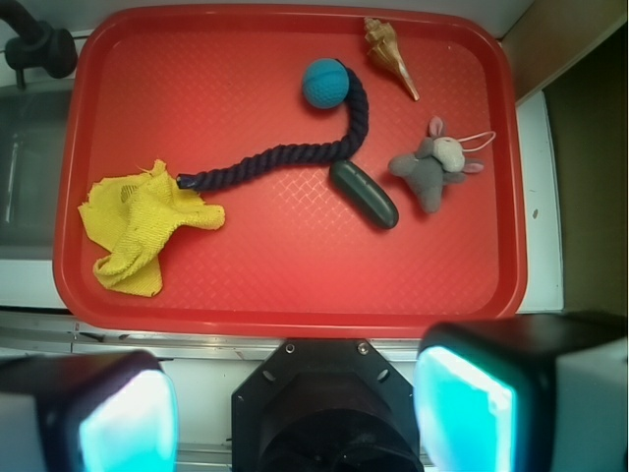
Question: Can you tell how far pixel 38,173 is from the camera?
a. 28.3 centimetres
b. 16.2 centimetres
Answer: a. 28.3 centimetres

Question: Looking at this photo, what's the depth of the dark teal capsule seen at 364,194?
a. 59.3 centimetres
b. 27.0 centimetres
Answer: b. 27.0 centimetres

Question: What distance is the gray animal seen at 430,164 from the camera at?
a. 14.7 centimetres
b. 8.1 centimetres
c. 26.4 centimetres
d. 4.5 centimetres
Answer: c. 26.4 centimetres

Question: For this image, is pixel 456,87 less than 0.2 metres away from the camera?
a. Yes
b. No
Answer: b. No

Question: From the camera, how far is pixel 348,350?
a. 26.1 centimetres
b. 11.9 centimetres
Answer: a. 26.1 centimetres

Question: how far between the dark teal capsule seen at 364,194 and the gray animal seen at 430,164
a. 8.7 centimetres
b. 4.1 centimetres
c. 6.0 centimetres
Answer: c. 6.0 centimetres

